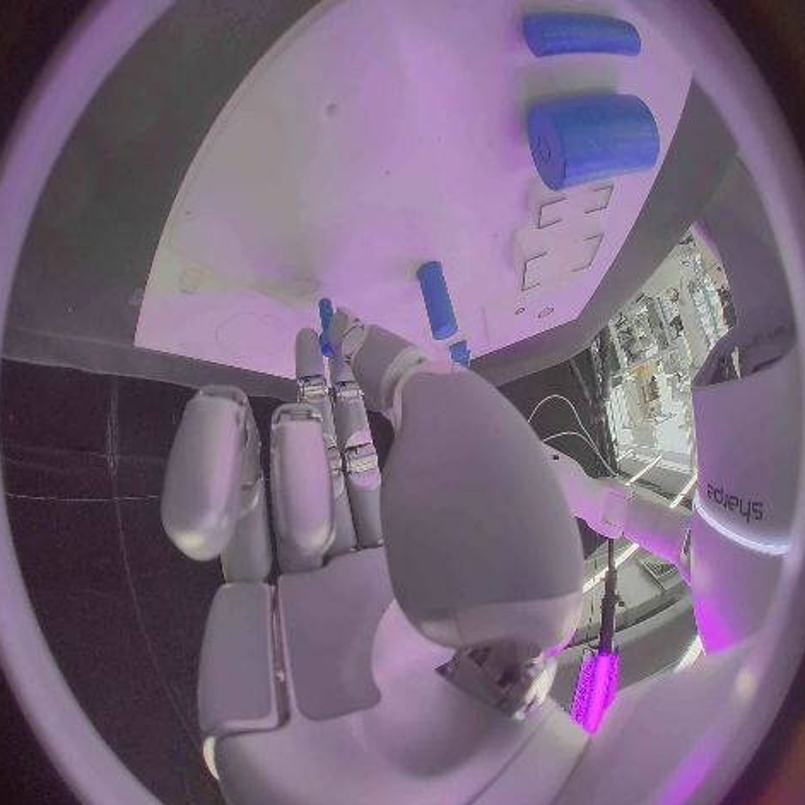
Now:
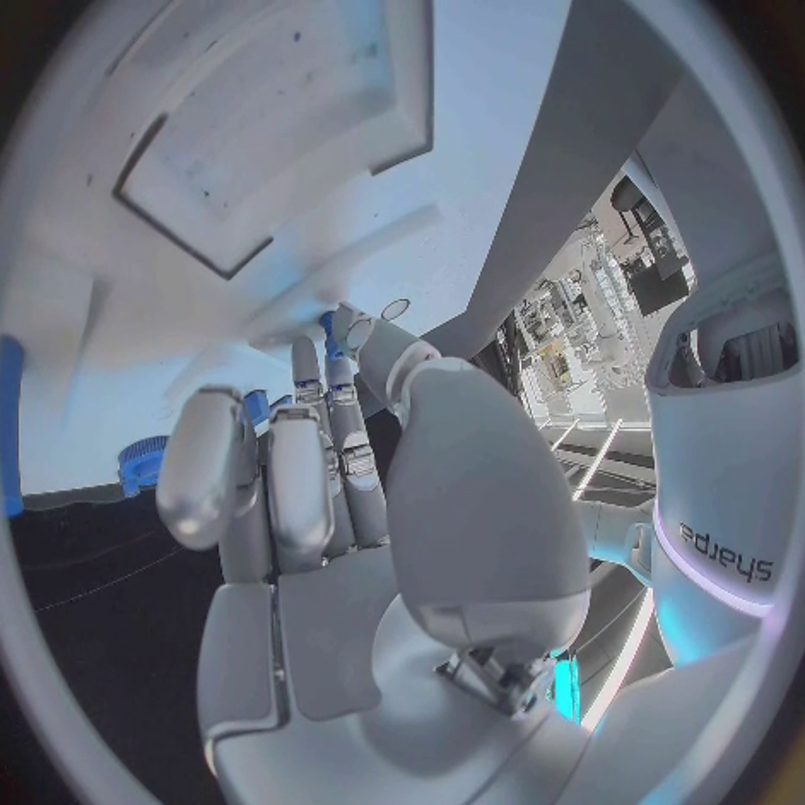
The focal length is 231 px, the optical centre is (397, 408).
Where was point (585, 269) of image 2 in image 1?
[682, 289]
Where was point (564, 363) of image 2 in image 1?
[655, 389]
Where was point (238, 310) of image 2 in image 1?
[494, 296]
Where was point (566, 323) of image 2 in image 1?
[661, 346]
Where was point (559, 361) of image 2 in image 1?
[651, 386]
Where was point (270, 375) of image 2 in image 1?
[475, 333]
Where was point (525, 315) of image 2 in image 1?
[620, 329]
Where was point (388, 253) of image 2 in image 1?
[554, 286]
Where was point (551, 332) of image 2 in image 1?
[645, 352]
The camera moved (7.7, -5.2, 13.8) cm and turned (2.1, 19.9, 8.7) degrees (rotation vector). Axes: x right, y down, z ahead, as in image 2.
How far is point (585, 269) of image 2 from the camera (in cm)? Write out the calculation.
Same point in image 1: (682, 289)
Lens distortion: too large to triangulate
Depth ≈ 181.8 cm
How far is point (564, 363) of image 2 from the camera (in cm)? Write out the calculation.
Same point in image 1: (655, 389)
Lens distortion: too large to triangulate
Depth ≈ 255.9 cm
